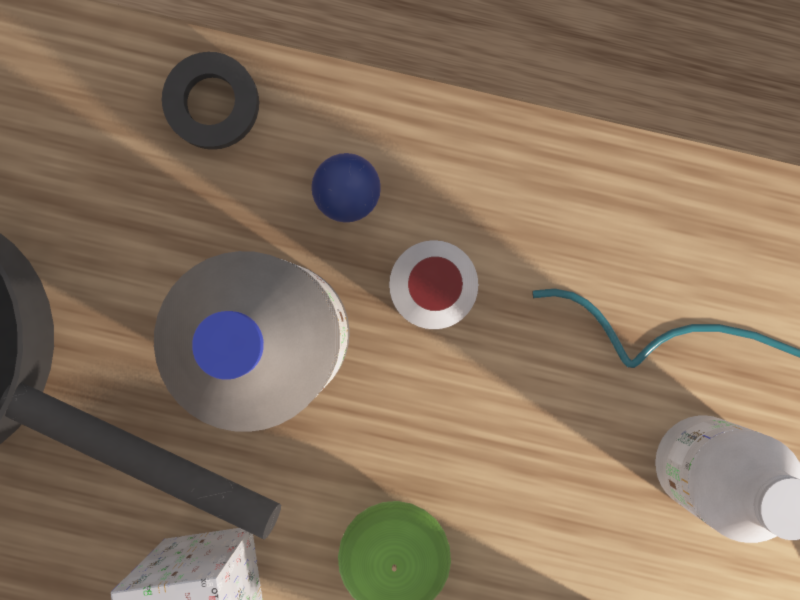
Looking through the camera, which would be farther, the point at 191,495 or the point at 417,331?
the point at 417,331

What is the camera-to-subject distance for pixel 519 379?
3.330 ft

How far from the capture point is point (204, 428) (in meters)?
1.015

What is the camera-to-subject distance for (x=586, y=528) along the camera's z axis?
101.5 centimetres

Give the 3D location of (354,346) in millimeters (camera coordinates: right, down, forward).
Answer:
(-29, 29, 1015)

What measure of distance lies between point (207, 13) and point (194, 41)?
0.661m

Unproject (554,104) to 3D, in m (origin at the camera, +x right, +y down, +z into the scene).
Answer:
(0.159, -0.202, 1.659)

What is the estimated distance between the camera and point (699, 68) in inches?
65.33

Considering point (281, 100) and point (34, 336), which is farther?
point (281, 100)

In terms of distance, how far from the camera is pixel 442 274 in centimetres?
87.9

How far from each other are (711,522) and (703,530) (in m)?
0.145

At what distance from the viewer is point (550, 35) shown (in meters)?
1.660

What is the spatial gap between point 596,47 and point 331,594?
2.697 ft

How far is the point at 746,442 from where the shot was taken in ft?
2.840

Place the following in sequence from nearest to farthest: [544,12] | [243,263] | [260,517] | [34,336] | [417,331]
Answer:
[243,263] < [260,517] < [34,336] < [417,331] < [544,12]

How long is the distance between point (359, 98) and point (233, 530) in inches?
11.13

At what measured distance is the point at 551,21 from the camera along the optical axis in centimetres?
166.0
